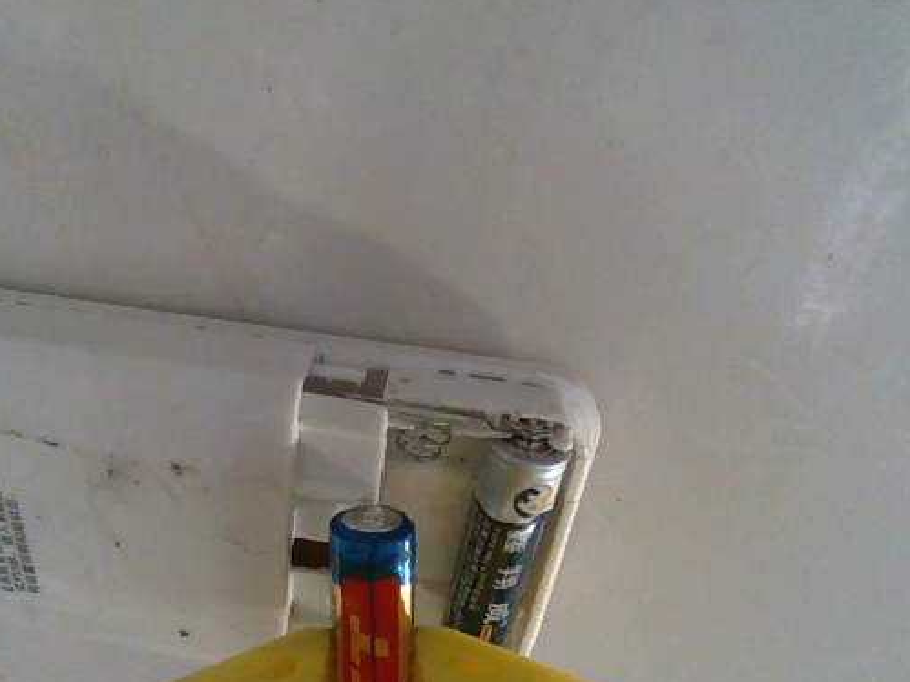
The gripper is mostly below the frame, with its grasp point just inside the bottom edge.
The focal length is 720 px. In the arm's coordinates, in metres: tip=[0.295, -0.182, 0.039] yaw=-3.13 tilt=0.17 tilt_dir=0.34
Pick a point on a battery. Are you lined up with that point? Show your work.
Battery: pixel (520, 473)
Where the gripper would land: (374, 665)
Offset right in the image ≈ 0.016 m
Offset up in the image ≈ 0.025 m
Image right, in the arm's axes = (cos(yaw), sin(yaw)) = (cos(-3.13), sin(-3.13)) = (-1.000, -0.012)
Image up, in the arm's axes = (-sin(yaw), cos(yaw)) = (0.012, -1.000)
Move = offset right × image right + offset up × image up = 0.016 × (-1.000, -0.012) + 0.025 × (0.012, -1.000) = (-0.016, -0.025) m
Goal = tip + move = (0.295, -0.182) + (-0.016, -0.025) = (0.279, -0.207) m
Distance to move = √((-0.016)² + (-0.025)²) = 0.030 m
Lined up (within 0.02 m)? 0.030 ≥ 0.02, so no
